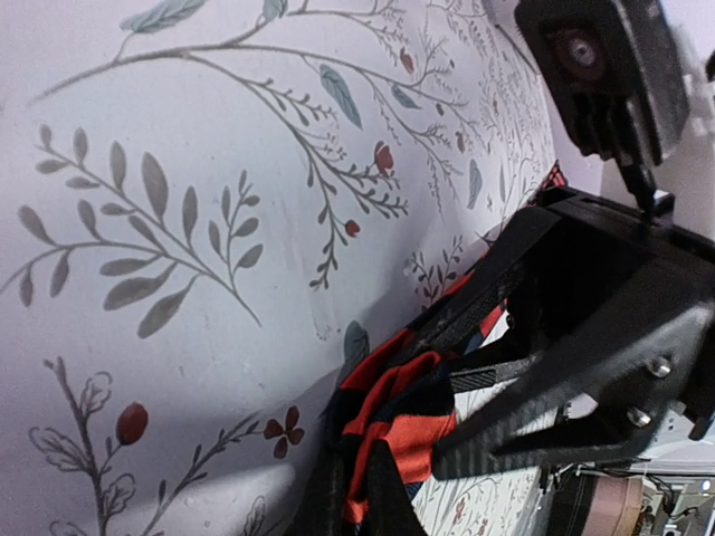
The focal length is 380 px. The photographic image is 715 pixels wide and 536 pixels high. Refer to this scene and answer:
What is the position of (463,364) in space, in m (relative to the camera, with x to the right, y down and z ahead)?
(0.039, 0.037, 0.130)

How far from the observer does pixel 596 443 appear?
0.291 ft

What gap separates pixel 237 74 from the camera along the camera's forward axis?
7.6 centimetres

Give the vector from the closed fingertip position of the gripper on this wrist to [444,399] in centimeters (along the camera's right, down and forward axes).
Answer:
(2.6, -1.1, 1.2)

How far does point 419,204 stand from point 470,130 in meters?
0.086

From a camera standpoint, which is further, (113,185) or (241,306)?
(241,306)

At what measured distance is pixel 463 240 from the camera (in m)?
0.175

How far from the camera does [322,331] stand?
9.6 cm

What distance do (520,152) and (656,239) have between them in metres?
0.235

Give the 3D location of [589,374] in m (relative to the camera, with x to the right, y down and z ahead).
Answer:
(0.053, 0.025, 0.072)

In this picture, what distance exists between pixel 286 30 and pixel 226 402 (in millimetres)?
92

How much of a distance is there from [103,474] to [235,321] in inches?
1.60

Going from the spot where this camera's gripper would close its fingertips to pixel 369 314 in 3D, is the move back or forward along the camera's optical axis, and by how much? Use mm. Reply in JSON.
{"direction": "forward", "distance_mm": 19}

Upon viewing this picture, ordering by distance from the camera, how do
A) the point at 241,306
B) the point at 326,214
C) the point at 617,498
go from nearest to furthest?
1. the point at 241,306
2. the point at 326,214
3. the point at 617,498

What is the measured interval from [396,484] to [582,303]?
9.5cm

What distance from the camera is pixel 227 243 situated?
74 millimetres

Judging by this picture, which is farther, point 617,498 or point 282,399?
point 617,498

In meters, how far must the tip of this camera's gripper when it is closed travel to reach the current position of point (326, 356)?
0.029

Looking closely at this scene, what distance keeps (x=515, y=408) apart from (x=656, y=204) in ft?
0.306

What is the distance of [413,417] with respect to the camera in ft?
0.323

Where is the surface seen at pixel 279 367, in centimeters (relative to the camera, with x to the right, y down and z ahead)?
(-1.7, 2.4, 8.4)

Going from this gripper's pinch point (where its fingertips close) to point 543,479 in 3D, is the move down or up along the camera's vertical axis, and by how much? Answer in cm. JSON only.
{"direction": "down", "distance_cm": 24.2}

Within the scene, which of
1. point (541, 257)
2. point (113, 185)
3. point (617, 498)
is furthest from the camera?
point (617, 498)

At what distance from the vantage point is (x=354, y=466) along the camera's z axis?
81mm

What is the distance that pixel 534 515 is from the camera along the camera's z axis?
0.401 meters

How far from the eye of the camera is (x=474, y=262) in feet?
0.610

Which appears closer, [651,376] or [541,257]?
[651,376]
